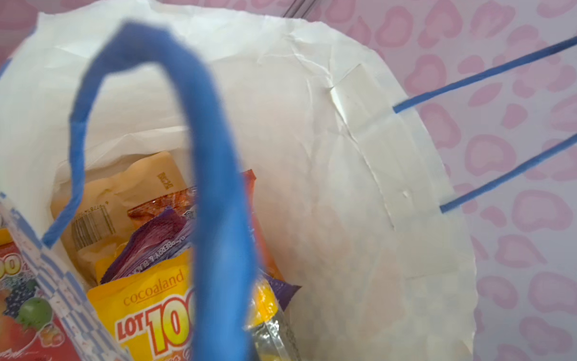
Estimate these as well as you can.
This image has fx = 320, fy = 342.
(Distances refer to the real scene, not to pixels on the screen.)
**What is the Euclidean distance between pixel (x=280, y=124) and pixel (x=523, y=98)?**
roughly 48.7 centimeters

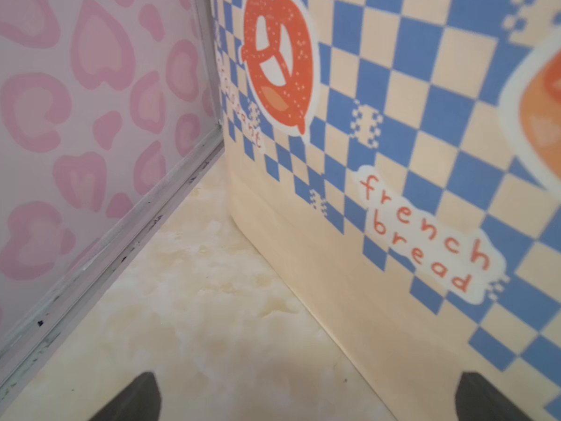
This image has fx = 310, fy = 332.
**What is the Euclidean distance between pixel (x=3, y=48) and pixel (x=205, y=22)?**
roughly 24.4 centimeters

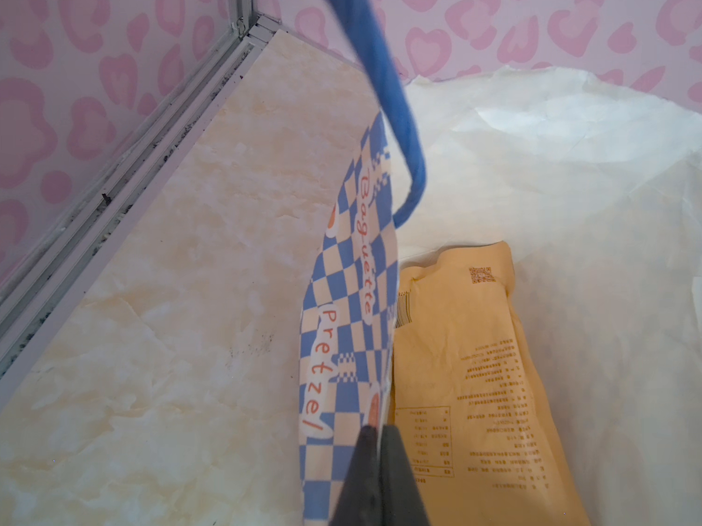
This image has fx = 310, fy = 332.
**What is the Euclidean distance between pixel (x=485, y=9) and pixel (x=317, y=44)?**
roughly 26.9 centimeters

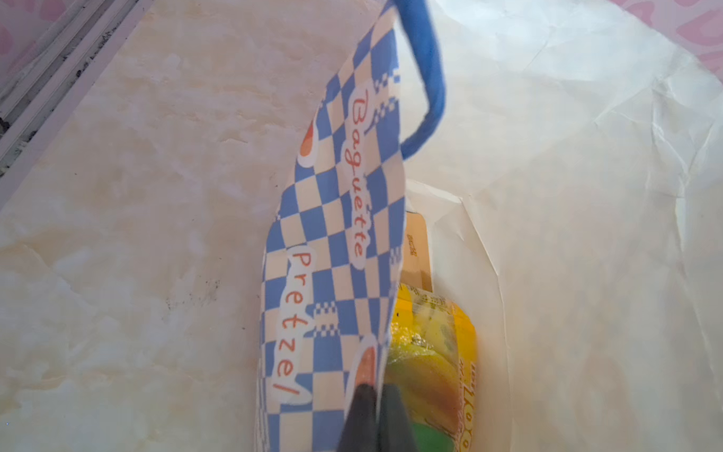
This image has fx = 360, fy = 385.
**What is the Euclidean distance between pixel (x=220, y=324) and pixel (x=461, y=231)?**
roughly 23.7 centimeters

